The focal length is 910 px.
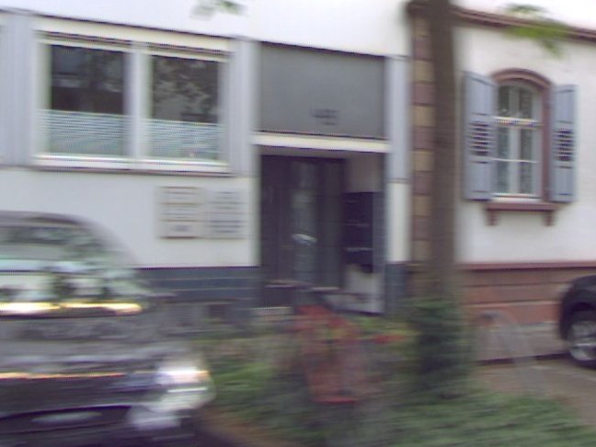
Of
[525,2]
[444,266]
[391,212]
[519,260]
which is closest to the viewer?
[444,266]

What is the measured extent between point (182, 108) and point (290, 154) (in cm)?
166

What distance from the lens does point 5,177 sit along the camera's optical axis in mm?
10285

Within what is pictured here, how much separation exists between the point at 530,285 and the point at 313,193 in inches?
146

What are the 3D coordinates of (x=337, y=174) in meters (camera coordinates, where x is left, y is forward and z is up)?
(-0.60, 13.62, 0.72)

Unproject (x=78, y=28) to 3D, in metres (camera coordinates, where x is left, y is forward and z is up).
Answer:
(2.56, 10.71, 2.20)

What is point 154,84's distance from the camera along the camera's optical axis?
553 inches

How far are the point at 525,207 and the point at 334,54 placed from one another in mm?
3965

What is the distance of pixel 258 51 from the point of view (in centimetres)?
1187

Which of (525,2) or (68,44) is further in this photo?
(68,44)

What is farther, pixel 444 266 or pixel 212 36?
pixel 212 36

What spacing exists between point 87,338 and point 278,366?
7.04 ft

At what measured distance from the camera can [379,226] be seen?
42.0ft

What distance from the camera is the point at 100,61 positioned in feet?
48.3

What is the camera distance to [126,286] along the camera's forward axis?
220 inches

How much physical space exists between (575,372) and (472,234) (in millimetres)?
4176

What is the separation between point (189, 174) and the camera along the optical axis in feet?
37.1

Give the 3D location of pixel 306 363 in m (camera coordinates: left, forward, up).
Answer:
(-0.07, 6.35, -0.94)

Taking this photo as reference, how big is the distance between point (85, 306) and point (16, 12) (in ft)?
20.6

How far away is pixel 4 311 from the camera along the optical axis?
4737 millimetres

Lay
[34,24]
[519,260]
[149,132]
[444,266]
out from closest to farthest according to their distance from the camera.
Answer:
1. [444,266]
2. [34,24]
3. [149,132]
4. [519,260]

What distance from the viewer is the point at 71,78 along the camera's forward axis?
15.7m

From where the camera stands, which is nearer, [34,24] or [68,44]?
[34,24]
